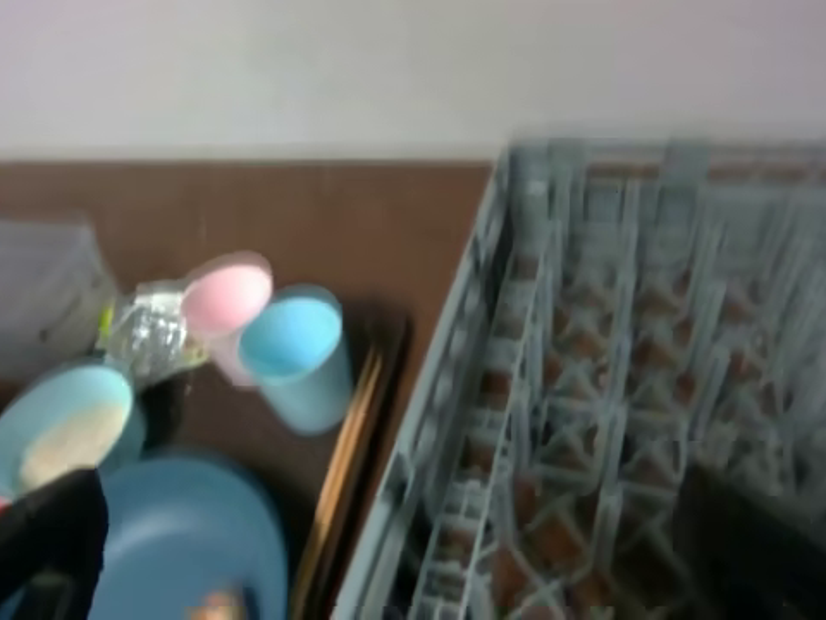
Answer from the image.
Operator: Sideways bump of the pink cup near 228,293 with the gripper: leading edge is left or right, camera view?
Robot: left
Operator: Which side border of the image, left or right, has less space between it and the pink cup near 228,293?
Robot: left
